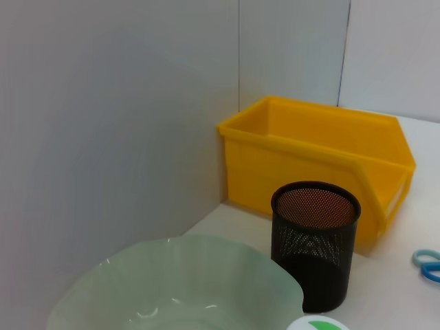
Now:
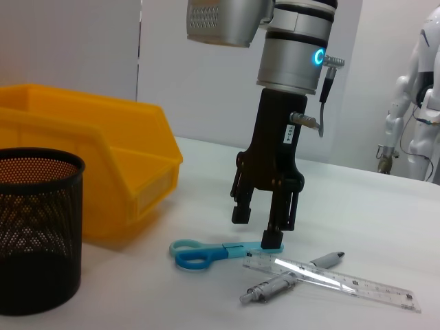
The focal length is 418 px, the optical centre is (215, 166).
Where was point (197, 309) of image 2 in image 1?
out of view
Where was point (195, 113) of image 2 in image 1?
[406, 89]
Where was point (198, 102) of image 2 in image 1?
[410, 78]
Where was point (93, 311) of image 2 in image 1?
[365, 315]
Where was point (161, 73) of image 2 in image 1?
[370, 50]
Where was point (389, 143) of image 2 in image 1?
out of view
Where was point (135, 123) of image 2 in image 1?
[369, 132]
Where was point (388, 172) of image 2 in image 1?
out of view
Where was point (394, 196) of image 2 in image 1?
out of view
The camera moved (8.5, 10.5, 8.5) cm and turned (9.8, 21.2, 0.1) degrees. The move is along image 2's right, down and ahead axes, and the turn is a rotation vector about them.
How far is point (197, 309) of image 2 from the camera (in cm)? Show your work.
Match in image 1: out of view, so can't triangulate
Depth by eye ≈ 33.8 cm
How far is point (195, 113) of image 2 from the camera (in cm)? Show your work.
Match in image 1: (406, 89)
Lens distortion: small
Without the rotation = (406, 89) rotated by (-9.8, -21.2, -0.1) degrees = (238, 165)
Parallax in y = 165 - 113 = 52 px
Pixels from centre = 165 - 166 = -1 px
Depth = (focal length × move down - pixels from centre × move ahead) / parallax = (418 × 10.5 - (-1) × 8.5) / 52 = (4389 - (-8.5)) / 52 = 4397.5 / 52 = 84.6 cm
